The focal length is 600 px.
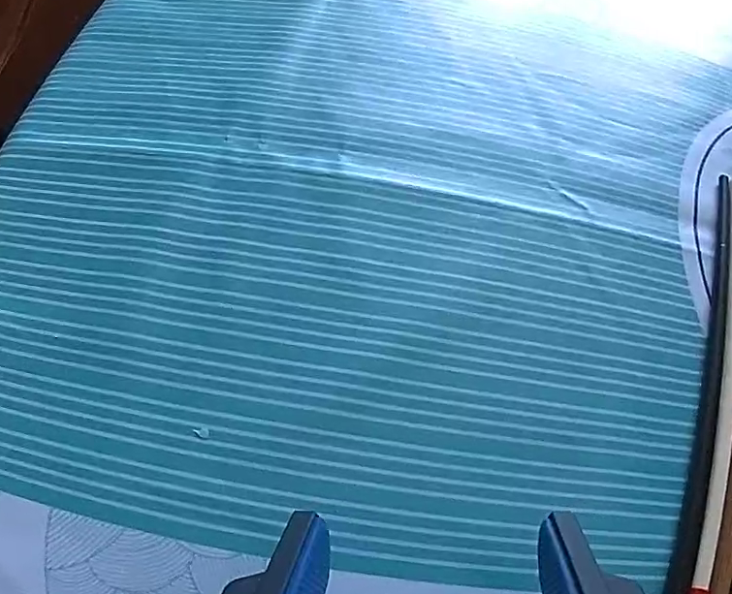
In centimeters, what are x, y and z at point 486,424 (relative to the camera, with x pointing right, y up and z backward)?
(2.9, -3.1, -14.2)

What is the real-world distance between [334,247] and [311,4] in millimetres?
118

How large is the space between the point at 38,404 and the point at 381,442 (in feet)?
0.30

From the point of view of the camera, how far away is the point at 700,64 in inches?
8.67

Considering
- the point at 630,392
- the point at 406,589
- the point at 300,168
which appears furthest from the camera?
the point at 300,168

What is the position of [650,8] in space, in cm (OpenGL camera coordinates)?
(13.0, 14.4, -23.7)

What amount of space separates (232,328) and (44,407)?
56mm

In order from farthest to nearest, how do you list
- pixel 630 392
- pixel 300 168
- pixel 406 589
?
pixel 300 168 → pixel 630 392 → pixel 406 589

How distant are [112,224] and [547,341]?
0.13m

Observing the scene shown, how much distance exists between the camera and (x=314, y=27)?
0.21 metres

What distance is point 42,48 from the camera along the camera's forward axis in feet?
0.99

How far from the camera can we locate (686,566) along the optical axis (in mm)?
124

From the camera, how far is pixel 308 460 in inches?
5.34

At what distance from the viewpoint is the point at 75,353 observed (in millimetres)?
146

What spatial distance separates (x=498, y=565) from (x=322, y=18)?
0.20 m

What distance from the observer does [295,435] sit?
13.9cm

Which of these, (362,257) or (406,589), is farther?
(362,257)

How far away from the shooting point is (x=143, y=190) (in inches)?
6.74

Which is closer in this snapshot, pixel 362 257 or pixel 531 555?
pixel 531 555

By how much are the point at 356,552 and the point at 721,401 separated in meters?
0.11

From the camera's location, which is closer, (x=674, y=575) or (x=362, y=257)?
(x=674, y=575)

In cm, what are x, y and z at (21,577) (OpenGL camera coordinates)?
(-8.9, -6.6, -11.8)

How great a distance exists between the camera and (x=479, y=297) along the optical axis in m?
0.16
